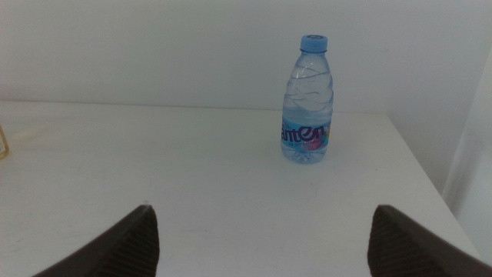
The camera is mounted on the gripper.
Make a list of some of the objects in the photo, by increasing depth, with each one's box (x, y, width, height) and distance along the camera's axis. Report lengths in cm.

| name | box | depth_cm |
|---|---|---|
| clear plastic water bottle | [281, 35, 53, 128] | 43.7 |
| yellow object | [0, 125, 9, 34] | 48.1 |

